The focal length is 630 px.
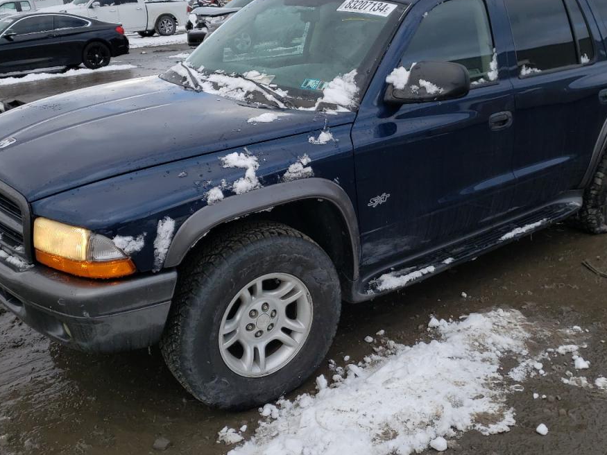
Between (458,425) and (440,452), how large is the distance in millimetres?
172

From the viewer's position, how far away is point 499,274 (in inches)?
162

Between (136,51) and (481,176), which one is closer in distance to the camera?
(481,176)

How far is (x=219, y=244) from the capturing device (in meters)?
2.59

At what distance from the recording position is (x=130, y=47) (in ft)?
66.5

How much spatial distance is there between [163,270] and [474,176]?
1.78 metres

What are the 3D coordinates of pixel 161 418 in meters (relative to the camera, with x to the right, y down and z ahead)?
(-0.63, 0.85, 2.87)

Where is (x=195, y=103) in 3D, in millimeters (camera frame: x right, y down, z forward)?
(-531, -612, 3083)

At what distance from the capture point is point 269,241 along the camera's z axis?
265cm

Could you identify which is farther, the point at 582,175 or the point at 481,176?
the point at 582,175

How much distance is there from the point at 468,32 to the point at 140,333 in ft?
7.44

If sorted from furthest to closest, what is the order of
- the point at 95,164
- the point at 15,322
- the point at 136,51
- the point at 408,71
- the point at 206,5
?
the point at 206,5 → the point at 136,51 → the point at 15,322 → the point at 408,71 → the point at 95,164

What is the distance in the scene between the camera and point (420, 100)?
2.87m

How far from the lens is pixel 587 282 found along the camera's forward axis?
396 cm

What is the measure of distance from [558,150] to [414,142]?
128 cm

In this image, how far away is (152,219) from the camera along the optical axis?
2358 millimetres

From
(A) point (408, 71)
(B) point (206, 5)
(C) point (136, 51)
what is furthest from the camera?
(B) point (206, 5)

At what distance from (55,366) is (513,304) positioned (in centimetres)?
256

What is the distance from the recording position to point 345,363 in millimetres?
3216

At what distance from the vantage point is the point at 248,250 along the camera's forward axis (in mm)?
2583

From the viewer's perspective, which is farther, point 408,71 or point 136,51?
point 136,51

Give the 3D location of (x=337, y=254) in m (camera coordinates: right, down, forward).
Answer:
(0.16, 0.13, 3.02)

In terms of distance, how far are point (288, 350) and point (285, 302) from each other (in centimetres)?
24
